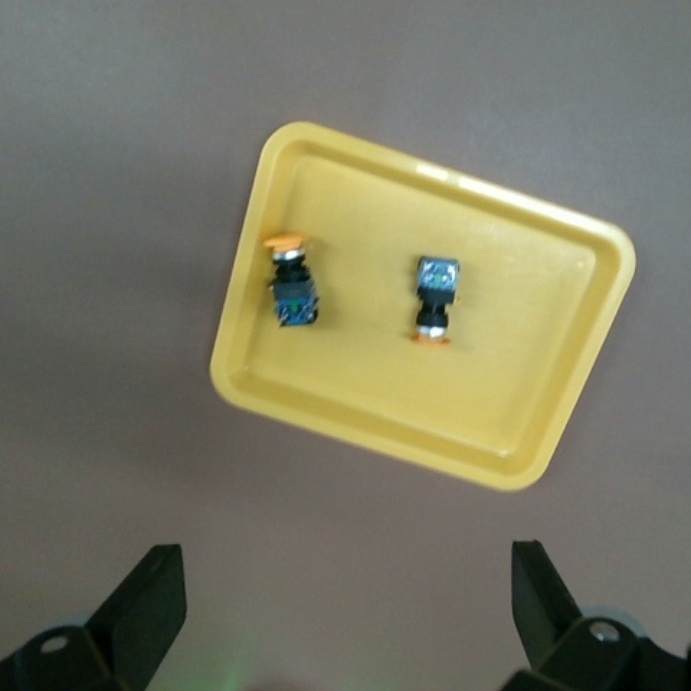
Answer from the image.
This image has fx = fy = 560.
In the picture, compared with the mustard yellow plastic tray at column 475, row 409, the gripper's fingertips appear lower.
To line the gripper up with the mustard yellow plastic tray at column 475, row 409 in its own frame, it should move 4in right and 2in down.
